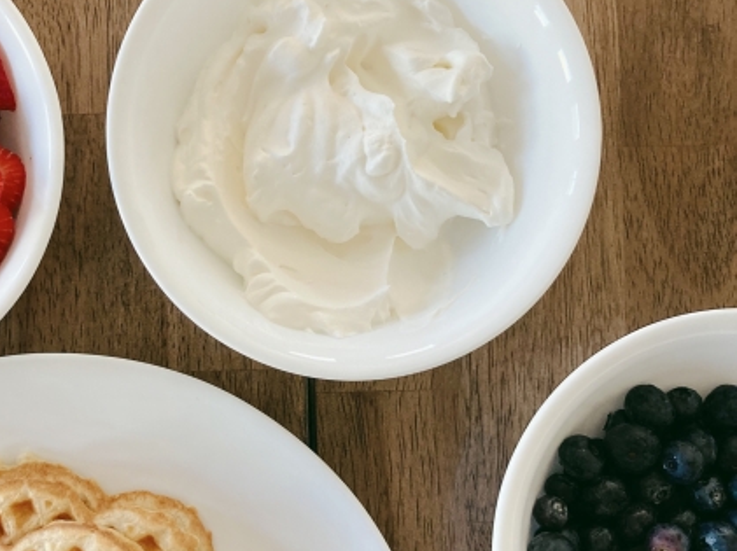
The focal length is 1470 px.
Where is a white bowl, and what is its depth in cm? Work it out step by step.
Position in the image: (517, 90)
Endpoints: (125, 44), (594, 184)
Size in pixels = √((594 − 125)² + (184 − 44)²) = 489 px
Physical size ≈ 15.9 cm
Distance from the camera = focal length × physical size ÷ size in pixels = 1470 × 15.9 ÷ 489 = 47.8 cm
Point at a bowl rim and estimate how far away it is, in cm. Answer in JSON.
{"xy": [296, 336], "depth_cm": 48.1}
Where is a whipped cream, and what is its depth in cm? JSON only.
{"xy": [340, 153], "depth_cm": 48.6}
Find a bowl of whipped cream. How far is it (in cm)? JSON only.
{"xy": [352, 132], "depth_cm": 48.5}
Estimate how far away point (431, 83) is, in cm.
48.5
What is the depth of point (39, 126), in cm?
47.7
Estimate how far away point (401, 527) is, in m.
0.533
